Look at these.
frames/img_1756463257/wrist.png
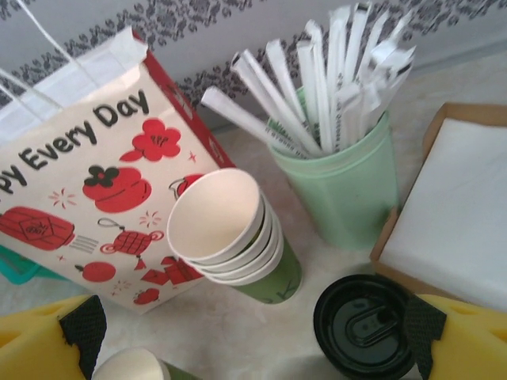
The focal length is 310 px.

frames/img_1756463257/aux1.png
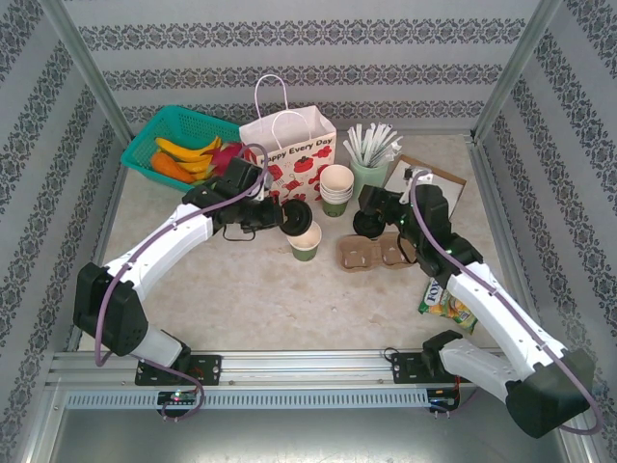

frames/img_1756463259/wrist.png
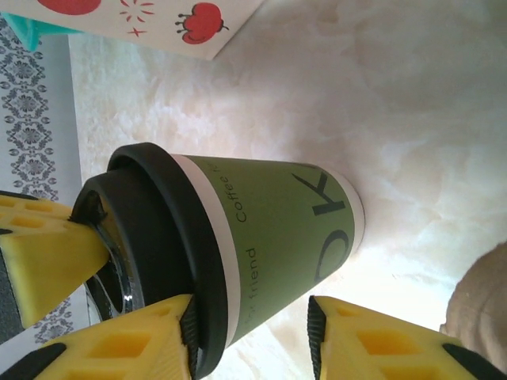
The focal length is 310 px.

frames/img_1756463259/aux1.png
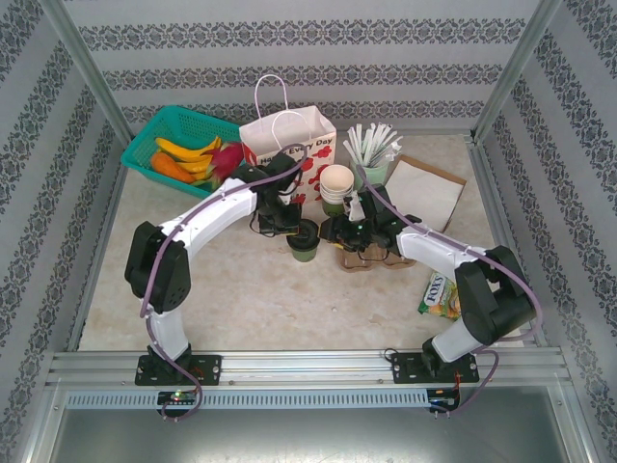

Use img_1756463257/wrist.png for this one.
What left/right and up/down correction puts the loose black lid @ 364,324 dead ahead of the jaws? Right by 10.2 centimeters; down by 16.0 centimeters
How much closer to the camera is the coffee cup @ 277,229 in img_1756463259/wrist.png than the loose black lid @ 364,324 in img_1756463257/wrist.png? 17.2 centimeters
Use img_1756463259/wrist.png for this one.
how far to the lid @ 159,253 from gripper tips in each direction Left by 2.8 centimeters; up by 1.7 centimeters; forward by 0.5 centimeters
